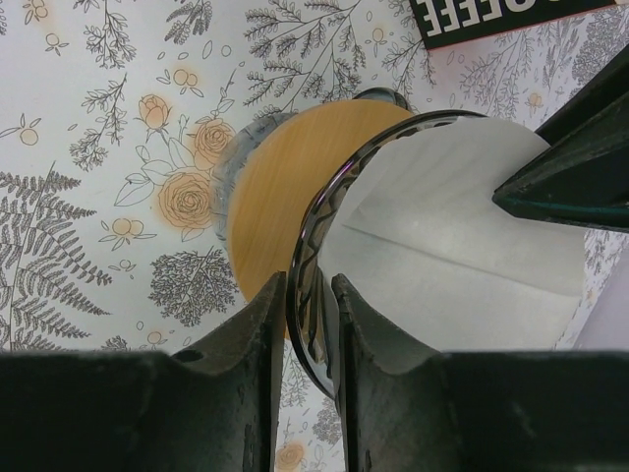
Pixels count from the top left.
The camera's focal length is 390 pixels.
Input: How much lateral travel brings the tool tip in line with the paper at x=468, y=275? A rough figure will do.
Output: right: 0.06 m
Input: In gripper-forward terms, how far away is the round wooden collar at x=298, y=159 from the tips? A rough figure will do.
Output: roughly 0.05 m
